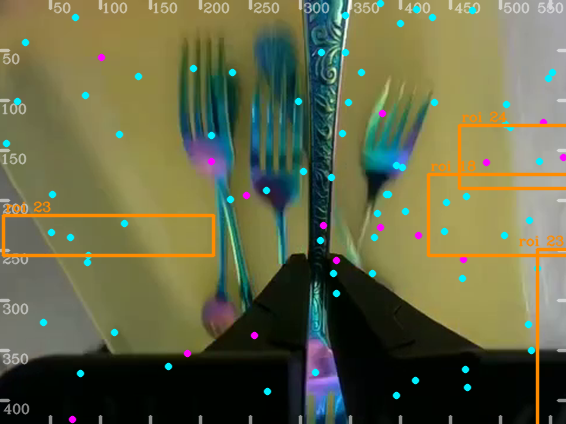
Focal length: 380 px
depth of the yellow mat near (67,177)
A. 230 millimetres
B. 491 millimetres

A

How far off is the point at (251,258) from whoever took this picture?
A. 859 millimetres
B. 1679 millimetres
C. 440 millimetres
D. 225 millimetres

D

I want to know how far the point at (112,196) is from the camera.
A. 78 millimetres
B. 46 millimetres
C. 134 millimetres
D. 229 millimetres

D

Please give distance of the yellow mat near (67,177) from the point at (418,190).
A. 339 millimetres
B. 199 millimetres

B

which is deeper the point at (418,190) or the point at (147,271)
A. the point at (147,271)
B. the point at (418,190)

A

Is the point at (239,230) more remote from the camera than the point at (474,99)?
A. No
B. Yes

B

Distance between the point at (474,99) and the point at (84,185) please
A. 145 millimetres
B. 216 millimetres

B

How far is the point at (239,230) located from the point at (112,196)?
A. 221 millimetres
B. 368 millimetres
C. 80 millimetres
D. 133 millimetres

C

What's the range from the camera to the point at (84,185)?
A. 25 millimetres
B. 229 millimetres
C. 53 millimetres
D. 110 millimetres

B

